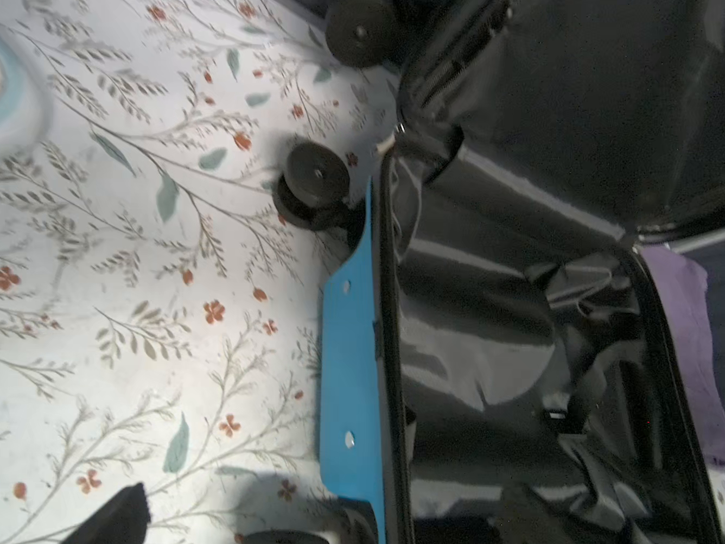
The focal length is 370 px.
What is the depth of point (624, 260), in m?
0.394
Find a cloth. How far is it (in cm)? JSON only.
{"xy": [681, 278], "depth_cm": 63.0}
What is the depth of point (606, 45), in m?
0.232
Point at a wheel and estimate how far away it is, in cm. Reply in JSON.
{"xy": [363, 27], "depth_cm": 27.4}
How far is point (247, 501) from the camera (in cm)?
25.5
